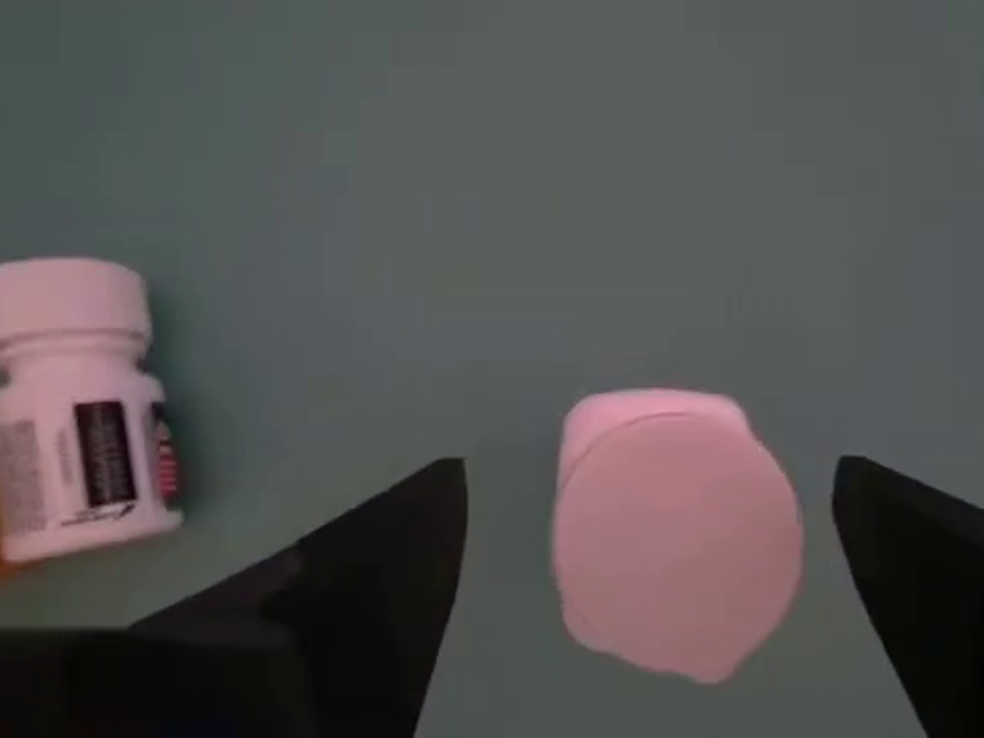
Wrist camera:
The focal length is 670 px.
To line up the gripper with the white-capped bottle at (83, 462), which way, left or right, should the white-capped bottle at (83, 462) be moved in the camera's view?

Right

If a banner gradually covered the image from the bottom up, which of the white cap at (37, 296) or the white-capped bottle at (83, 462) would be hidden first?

The white-capped bottle

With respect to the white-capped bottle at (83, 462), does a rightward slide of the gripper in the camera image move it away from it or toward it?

Away from it

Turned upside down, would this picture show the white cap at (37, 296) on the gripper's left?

No

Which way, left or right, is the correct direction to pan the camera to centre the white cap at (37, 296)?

Left

